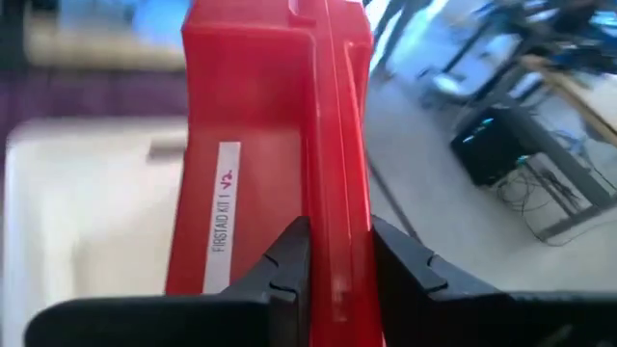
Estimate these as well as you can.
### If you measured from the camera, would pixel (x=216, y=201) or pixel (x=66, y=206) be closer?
pixel (x=216, y=201)

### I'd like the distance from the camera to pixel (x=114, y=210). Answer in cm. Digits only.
35

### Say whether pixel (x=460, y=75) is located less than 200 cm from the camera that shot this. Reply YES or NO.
NO

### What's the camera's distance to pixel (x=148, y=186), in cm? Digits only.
38

